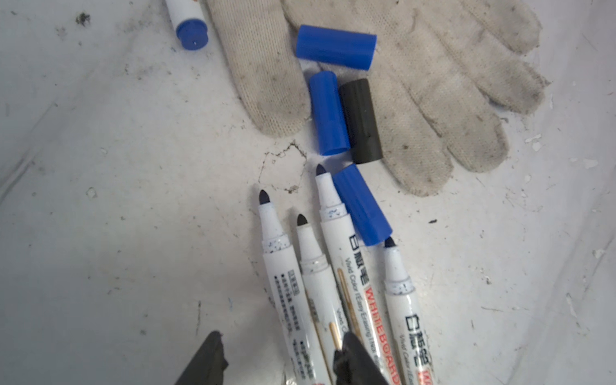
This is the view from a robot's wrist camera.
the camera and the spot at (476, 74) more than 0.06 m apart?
yes
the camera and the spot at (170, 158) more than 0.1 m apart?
yes
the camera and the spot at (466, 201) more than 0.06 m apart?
yes
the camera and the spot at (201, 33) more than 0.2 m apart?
no
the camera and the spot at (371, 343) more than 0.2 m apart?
no
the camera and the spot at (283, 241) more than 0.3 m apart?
no
